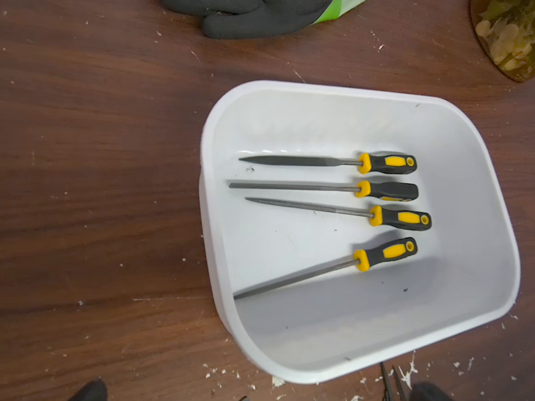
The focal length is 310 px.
Can you confirm the storage box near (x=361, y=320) lies to the right of the end effector? (Y/N)
Y
Would the storage box remain out ahead of the end effector after it moves 160 millimetres forward? (Y/N)
N
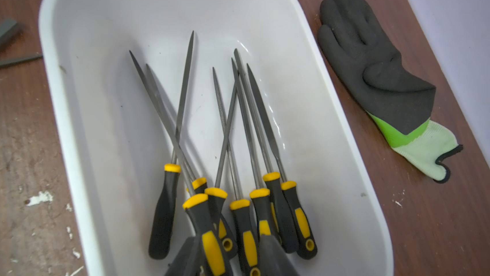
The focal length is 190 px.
Can you confirm the box near (x=66, y=119) lies to the right of the end effector? (Y/N)
N
Would the file near (x=211, y=227) remain out ahead of the end effector after it moves 50 millimetres forward? (Y/N)
N
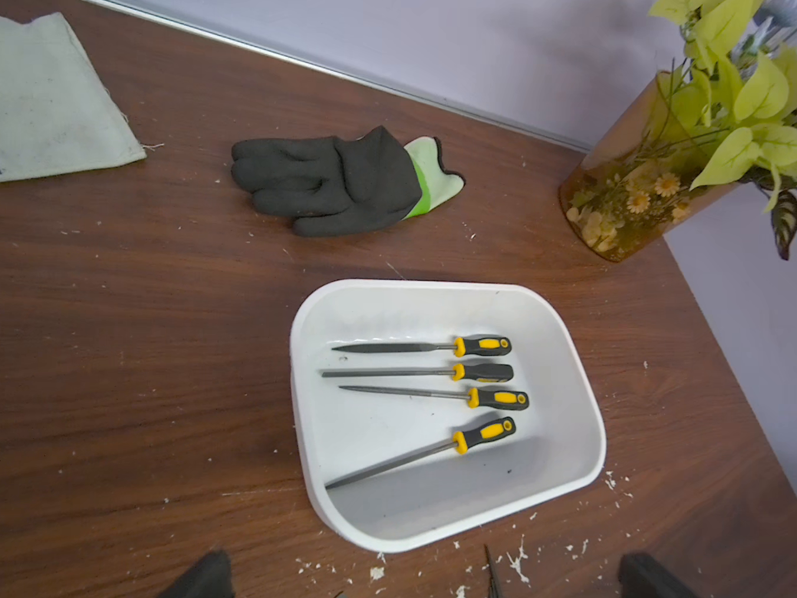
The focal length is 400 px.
Can you confirm the storage box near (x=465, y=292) lies to the right of the end effector? (Y/N)
Y
Would the storage box remain out ahead of the end effector after it moves 100 millimetres forward? (Y/N)
Y
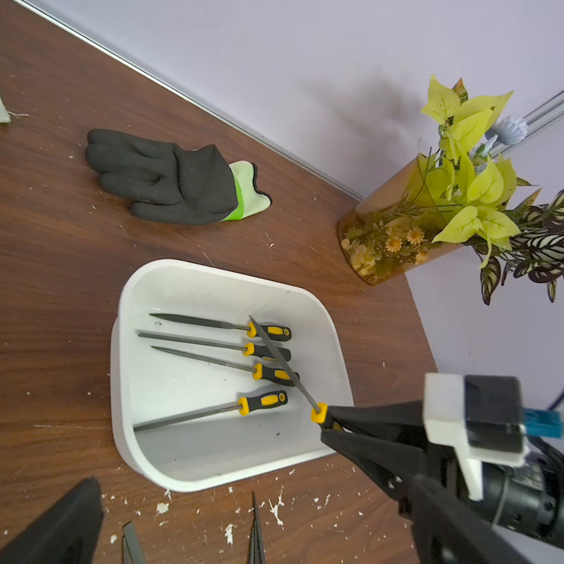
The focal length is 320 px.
Can you confirm the storage box near (x=120, y=380) lies to the right of the end effector? (Y/N)
N
Would the storage box near (x=120, y=380) remain out ahead of the end effector after it moves 220 millimetres forward? (Y/N)
N
